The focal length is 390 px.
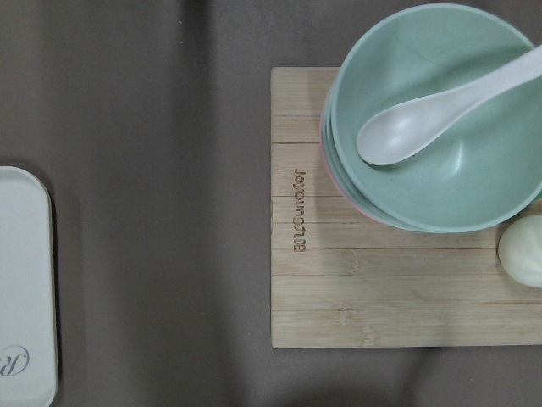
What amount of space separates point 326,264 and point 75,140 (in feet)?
0.793

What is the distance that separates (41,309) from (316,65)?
0.321 metres

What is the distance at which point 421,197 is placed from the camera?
265 millimetres

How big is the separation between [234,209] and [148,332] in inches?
5.26

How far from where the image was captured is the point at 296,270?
0.332 metres

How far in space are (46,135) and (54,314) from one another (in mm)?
157

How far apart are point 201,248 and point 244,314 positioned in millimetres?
70

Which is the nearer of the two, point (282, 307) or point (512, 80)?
point (512, 80)

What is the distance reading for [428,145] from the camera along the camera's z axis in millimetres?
280

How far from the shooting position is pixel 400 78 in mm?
276

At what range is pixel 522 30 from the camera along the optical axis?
336 millimetres

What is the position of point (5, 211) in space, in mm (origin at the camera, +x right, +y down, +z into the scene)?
(-233, 8, 341)

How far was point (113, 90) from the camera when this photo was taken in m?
0.338

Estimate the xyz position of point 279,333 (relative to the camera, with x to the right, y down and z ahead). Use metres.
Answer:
(0.007, 0.112, 0.334)

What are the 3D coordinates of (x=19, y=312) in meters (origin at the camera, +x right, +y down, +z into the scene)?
(-0.224, 0.097, 0.345)

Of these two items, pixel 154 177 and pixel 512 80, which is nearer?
pixel 512 80

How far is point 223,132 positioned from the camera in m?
0.339

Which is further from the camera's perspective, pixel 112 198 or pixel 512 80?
pixel 112 198

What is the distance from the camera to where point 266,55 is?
1.105ft

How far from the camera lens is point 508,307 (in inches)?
13.24

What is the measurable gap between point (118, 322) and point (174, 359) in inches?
2.34
